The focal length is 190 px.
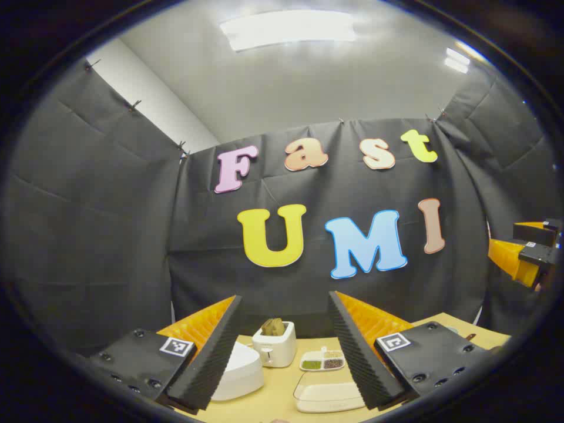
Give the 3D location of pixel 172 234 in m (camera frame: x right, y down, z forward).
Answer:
(-0.733, 0.172, 1.093)

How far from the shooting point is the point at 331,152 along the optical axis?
1031 mm

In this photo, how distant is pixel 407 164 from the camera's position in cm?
87.1

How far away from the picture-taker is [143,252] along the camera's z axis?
844 millimetres

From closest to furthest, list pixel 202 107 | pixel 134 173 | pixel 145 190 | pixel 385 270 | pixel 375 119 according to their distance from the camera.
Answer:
pixel 385 270
pixel 134 173
pixel 145 190
pixel 375 119
pixel 202 107

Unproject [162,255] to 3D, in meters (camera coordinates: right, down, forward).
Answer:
(-0.760, 0.315, 0.985)

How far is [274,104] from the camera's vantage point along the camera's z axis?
7.194 feet

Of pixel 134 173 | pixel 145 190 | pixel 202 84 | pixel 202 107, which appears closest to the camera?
pixel 134 173

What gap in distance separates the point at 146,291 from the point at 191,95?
8.783ft

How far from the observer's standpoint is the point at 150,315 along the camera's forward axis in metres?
0.707

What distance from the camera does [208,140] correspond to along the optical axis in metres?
2.694

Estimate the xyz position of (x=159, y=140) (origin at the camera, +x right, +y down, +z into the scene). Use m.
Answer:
(-0.914, -0.605, 1.088)

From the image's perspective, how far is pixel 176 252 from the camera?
1031 mm

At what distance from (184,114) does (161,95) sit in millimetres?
554

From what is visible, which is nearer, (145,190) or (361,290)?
(361,290)

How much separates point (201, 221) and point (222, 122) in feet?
7.486

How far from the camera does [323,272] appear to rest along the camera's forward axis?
2.706 ft

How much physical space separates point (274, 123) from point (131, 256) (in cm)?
266.6

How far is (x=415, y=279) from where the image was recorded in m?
0.675

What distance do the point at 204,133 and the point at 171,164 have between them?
5.663 feet

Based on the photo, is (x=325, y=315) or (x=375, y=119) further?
(x=375, y=119)

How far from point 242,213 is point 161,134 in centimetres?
99.4

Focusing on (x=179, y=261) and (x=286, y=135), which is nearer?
(x=179, y=261)
